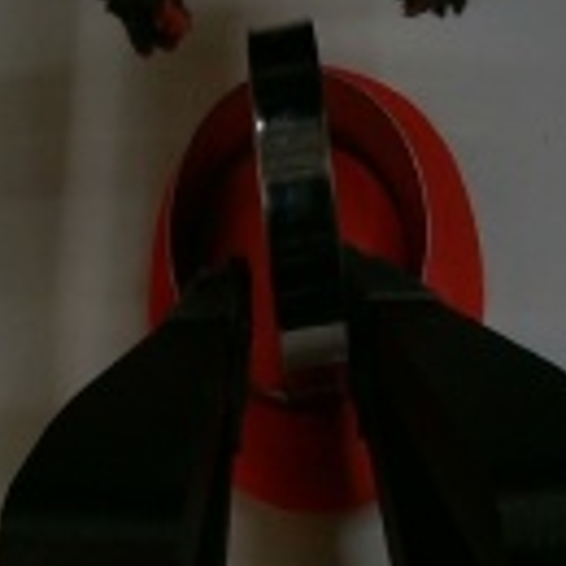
Depth comparison of pixel <145, 520> and pixel <28, 37>: the farther is pixel <28, 37>.
Looking at pixel <537, 237> and pixel <106, 494>, the camera sits closer to pixel <106, 494>.
Pixel <145, 511> sits 2.9 inches from the camera.
From the viewpoint of this photo, pixel <542, 520> is 2.9 inches away.
